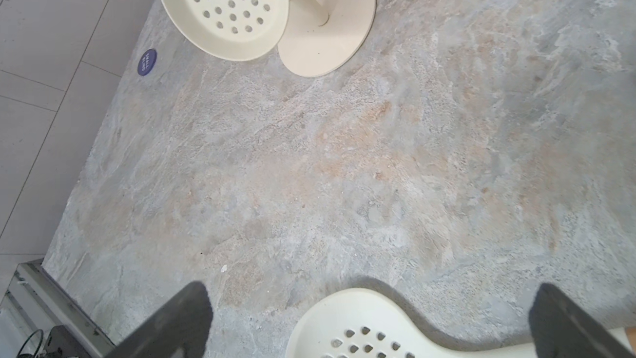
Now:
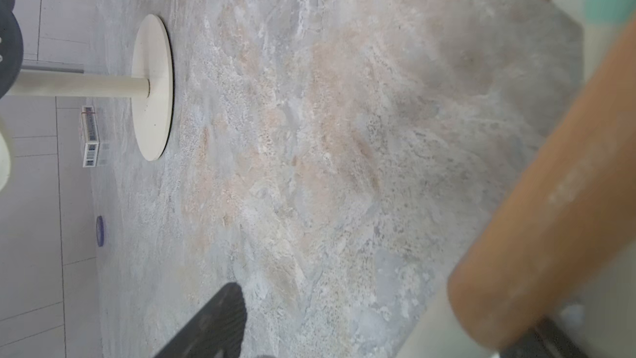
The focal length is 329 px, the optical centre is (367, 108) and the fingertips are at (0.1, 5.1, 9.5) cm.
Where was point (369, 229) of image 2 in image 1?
[532, 265]
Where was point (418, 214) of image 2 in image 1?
[576, 279]
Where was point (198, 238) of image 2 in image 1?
[330, 166]
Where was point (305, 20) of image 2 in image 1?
[545, 123]
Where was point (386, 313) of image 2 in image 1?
[520, 312]
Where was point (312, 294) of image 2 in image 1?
[455, 270]
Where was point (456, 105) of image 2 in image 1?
[634, 248]
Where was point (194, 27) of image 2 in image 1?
[415, 27]
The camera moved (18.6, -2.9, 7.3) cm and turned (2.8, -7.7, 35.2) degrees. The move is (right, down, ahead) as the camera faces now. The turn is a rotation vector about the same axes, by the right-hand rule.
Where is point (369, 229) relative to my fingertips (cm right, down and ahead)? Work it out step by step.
Match in image 1: (532, 265)
Lens distortion: small
With the camera's turn undone = (532, 265) rotated by (-2.8, 7.7, -35.2) degrees = (668, 147)
Disparity in x = 668 - 369 = 299 px
Pixels from centre = 668 - 367 = 301 px
Depth = (focal length × move right - pixels from centre × move ahead) / disparity = (329 × 18.6 - 301 × 7.3) / 299 = (6119.4 - 2197.3) / 299 = 3922.1 / 299 = 13.1 cm
Right of the camera ≈ 0.1 cm
Down from the camera ≈ 4.5 cm
From the fingertips = (right, down, depth) - fingertips = (0.1, 4.5, 13.1) - (0.1, 5.1, 9.5) = (0.0, -0.6, 3.6) cm
Would closing now pinch that exact spot? no
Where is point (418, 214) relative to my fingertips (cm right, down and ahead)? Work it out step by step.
Match in image 1: (576, 279)
Lens distortion: small
With the camera's turn undone = (576, 279) rotated by (-2.8, 7.7, -35.2) degrees = (725, 132)
Disparity in x = 725 - 418 = 307 px
Pixels from centre = 725 - 367 = 358 px
Depth = (focal length × move right - pixels from centre × move ahead) / disparity = (329 × 18.6 - 358 × 7.3) / 307 = (6119.4 - 2613.4) / 307 = 3506 / 307 = 11.4 cm
Right of the camera ≈ 1.8 cm
Down from the camera ≈ 3.4 cm
From the fingertips = (right, down, depth) - fingertips = (1.8, 3.4, 11.4) - (0.1, 5.1, 9.5) = (1.7, -1.7, 1.9) cm
Would closing now pinch that exact spot? no
